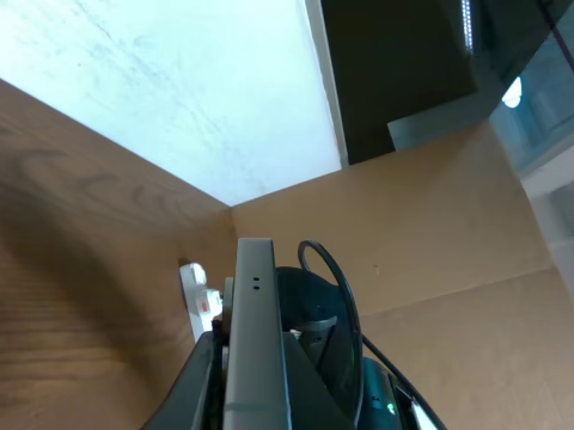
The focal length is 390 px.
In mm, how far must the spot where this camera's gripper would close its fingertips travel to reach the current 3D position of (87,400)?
421

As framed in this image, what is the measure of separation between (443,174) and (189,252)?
697mm

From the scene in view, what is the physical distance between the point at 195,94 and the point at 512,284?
876mm

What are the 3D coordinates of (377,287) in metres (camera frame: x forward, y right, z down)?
(1.061, 0.240, 0.194)

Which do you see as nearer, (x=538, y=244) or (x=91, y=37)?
(x=91, y=37)

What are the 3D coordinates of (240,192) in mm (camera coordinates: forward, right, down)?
(1100, -132, -63)

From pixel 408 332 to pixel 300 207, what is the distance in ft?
1.453

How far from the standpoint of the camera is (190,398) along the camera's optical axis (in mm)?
62

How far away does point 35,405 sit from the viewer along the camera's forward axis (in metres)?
0.349

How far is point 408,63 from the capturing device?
30.51 inches

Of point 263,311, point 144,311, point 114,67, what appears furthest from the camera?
point 144,311

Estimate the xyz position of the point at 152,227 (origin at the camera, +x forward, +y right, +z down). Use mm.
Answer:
(685, -243, 23)

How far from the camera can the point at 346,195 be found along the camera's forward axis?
1.118 metres

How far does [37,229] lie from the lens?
41.7 centimetres

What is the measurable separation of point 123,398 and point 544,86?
3.354m

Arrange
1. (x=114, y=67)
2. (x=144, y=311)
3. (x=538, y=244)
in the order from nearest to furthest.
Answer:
1. (x=114, y=67)
2. (x=144, y=311)
3. (x=538, y=244)

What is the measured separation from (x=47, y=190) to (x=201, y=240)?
461 mm

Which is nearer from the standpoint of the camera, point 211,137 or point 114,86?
point 114,86

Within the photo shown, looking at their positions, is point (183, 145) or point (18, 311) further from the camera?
point (183, 145)

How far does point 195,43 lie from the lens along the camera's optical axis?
0.479m

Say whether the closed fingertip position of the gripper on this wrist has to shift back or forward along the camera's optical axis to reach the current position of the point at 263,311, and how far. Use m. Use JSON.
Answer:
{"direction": "back", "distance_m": 0.017}

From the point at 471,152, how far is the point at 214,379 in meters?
1.126

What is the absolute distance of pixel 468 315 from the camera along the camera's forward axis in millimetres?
1000

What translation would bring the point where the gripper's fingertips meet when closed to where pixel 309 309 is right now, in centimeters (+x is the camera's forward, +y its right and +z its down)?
(14.8, 2.1, 2.5)

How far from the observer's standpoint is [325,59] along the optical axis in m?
0.611

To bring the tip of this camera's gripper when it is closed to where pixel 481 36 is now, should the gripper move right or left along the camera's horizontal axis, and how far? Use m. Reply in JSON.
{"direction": "right", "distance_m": 0.378}

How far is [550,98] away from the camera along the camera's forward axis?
2.845 metres
